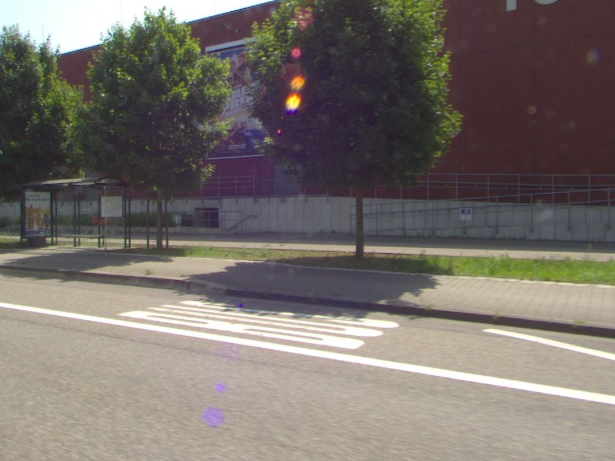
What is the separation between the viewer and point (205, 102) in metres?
18.0

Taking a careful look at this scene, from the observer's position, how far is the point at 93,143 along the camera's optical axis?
15.8 meters

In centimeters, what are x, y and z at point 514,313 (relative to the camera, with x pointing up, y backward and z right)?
(-119, -828, 305)

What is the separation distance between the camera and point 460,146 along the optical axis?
24462 mm

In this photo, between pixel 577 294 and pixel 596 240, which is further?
pixel 596 240

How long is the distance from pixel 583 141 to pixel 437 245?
27.3ft

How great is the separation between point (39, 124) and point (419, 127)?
14.8m

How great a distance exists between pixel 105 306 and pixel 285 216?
1822cm

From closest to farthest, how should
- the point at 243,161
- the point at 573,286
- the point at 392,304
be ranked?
1. the point at 392,304
2. the point at 573,286
3. the point at 243,161

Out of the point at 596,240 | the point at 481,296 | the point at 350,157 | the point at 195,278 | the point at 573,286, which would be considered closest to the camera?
the point at 481,296

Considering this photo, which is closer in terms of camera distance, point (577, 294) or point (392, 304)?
point (392, 304)

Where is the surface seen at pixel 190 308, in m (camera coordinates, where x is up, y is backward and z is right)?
(-1.27, -8.86, -2.00)

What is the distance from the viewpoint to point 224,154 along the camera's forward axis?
30.4 meters

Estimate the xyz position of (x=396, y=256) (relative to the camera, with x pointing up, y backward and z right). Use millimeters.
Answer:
(-698, -15112, 2438)

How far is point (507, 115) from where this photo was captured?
77.2 feet

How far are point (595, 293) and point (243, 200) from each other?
796 inches

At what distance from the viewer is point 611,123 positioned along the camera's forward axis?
861 inches

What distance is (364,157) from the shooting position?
12.6m

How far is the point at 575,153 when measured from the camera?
22491mm

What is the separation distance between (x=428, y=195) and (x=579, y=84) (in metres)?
7.30

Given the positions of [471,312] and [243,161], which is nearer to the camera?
[471,312]

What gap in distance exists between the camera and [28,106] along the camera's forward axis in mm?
19764

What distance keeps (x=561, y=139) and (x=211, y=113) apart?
47.2 feet
